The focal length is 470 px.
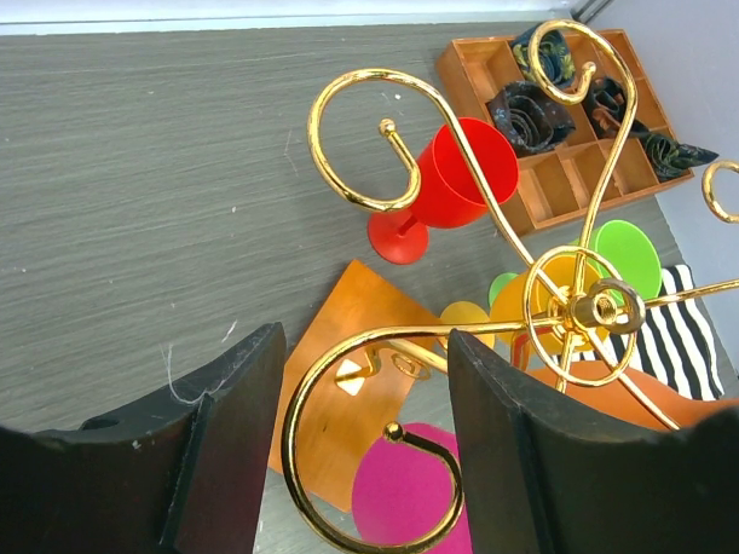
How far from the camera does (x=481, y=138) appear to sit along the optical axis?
0.423 meters

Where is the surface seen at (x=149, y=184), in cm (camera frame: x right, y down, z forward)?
(-21.1, -8.9, 45.3)

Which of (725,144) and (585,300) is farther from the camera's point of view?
(725,144)

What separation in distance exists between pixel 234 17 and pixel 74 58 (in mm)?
178

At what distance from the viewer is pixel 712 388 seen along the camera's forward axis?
0.654 meters

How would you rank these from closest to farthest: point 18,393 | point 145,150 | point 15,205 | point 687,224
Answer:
point 18,393 < point 15,205 < point 145,150 < point 687,224

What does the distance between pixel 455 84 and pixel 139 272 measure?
442 millimetres

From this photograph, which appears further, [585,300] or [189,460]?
[585,300]

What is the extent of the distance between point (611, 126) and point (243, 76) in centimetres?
48.4

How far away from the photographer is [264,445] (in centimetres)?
12.2

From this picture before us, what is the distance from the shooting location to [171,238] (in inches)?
17.58

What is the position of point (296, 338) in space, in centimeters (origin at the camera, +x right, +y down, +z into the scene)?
(-7.1, 6.0, 46.5)

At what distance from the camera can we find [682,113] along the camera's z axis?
723 mm

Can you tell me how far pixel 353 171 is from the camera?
543mm

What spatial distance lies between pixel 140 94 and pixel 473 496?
50.1cm

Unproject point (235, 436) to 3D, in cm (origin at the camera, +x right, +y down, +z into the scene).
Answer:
(-2.7, 3.2, 9.6)

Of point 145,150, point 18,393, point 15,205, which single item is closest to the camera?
point 18,393

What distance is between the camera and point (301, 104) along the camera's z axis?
0.541m

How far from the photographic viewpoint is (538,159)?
0.607 m

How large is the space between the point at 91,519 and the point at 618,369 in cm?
18.6

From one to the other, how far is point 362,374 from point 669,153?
1.845ft

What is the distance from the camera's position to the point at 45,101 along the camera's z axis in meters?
0.437

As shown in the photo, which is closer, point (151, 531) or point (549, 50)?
point (151, 531)
